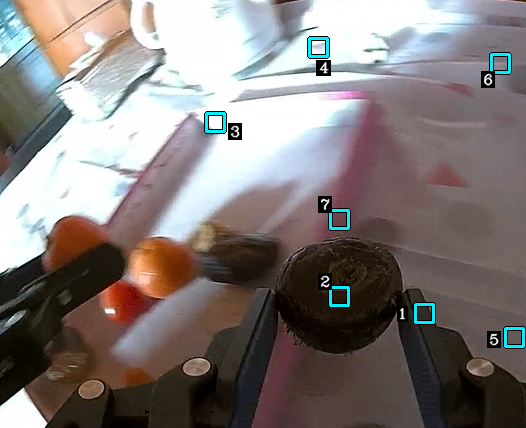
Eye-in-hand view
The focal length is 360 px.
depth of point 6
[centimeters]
23.5
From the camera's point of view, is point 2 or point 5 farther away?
point 5
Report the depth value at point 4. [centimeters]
40.7
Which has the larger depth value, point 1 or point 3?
point 3
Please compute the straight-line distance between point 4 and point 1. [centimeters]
39.0
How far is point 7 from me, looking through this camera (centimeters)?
20.5
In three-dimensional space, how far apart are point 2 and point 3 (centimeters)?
27.2
